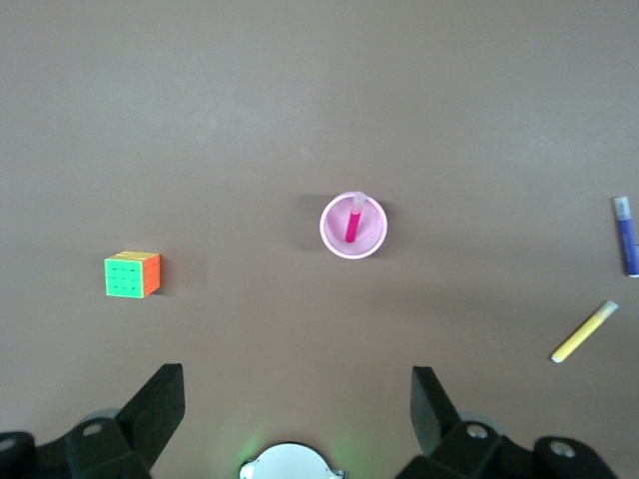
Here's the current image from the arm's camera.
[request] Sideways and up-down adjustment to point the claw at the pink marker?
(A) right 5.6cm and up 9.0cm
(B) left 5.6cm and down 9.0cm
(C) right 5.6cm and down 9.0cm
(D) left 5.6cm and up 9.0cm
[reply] (A) right 5.6cm and up 9.0cm
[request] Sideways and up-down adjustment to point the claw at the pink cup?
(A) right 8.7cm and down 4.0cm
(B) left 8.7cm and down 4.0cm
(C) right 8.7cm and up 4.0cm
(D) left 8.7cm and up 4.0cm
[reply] (C) right 8.7cm and up 4.0cm
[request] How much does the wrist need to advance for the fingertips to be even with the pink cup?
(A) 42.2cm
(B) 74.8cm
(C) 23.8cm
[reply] (A) 42.2cm
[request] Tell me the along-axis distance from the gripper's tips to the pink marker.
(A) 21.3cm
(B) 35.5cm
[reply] (B) 35.5cm
